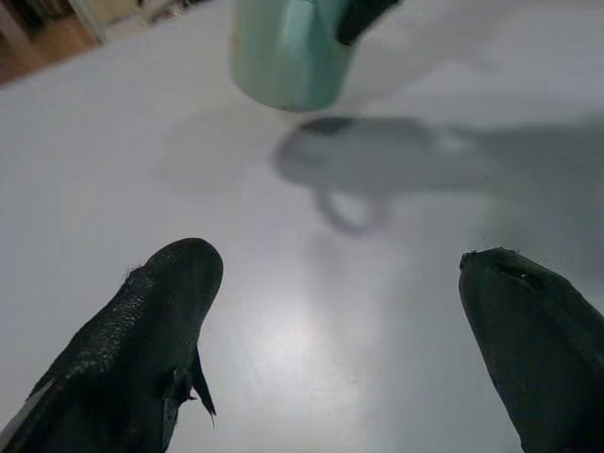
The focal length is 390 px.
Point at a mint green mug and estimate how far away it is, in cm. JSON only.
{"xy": [290, 63], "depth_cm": 20.8}
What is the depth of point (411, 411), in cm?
16.2
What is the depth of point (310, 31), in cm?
19.6
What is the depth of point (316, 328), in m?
0.196
